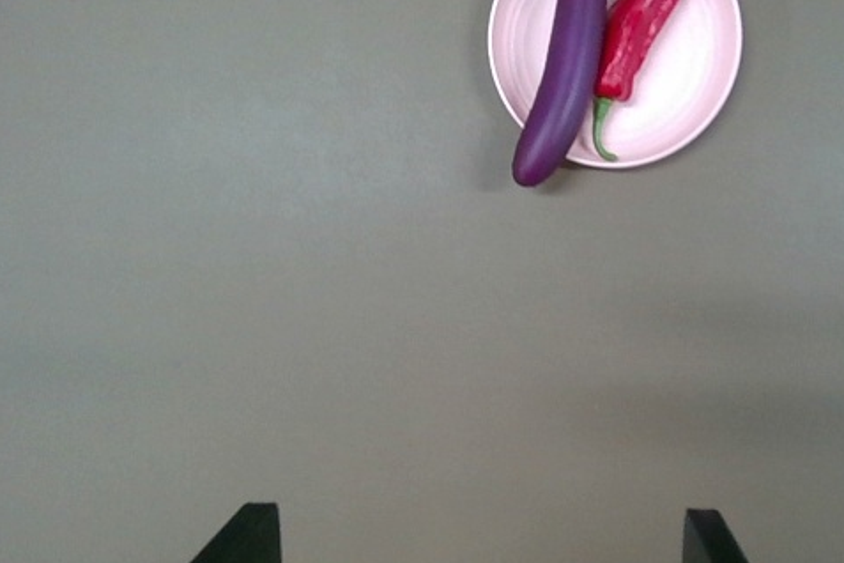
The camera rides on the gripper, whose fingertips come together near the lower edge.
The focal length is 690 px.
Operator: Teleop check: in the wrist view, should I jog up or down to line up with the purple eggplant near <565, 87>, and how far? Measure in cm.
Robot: 18.0 centimeters up
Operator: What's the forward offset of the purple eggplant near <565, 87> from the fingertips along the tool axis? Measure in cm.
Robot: 36.0 centimeters
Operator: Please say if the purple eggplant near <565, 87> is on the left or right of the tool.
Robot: right
